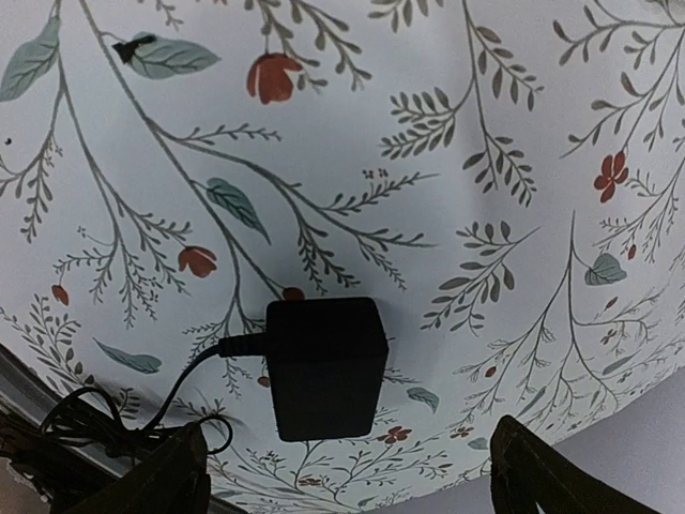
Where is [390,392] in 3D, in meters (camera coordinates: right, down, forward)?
(0.020, 0.061, 0.154)

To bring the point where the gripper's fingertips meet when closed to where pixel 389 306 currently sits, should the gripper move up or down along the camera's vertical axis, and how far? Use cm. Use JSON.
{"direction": "up", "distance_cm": 3.5}

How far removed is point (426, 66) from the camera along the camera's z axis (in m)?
0.079

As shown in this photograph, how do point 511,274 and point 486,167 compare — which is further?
point 511,274

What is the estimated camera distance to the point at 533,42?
3.03 inches

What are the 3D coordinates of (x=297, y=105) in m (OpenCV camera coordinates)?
(-0.011, -0.035, 0.081)

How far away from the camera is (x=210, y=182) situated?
0.292ft

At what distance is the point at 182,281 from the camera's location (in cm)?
10.5

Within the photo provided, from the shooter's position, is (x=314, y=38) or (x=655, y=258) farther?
(x=655, y=258)

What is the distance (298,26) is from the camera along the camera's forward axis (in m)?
0.070

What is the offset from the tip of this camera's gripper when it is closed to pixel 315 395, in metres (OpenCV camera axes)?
(-0.010, -0.010, 0.012)

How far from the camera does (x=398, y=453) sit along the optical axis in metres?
0.198

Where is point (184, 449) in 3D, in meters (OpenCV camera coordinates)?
(-0.041, 0.050, 0.080)

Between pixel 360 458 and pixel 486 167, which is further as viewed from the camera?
pixel 360 458

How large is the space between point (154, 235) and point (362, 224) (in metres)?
0.060

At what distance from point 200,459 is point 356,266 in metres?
0.075

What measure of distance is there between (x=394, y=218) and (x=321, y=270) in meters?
0.027

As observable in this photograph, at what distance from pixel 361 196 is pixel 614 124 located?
9.0cm

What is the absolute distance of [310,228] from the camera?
3.98 inches

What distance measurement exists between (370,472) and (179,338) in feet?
0.542

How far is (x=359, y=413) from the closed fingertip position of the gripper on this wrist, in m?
0.021

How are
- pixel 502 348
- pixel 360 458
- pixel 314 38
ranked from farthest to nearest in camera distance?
pixel 360 458 > pixel 502 348 > pixel 314 38

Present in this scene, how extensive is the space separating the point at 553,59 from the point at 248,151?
8.7 centimetres

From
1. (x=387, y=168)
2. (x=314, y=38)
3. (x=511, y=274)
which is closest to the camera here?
(x=314, y=38)

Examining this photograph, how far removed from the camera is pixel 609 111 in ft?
0.296

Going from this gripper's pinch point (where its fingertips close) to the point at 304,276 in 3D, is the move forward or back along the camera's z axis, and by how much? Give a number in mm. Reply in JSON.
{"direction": "forward", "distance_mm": 17}

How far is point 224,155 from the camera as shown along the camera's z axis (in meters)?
0.086
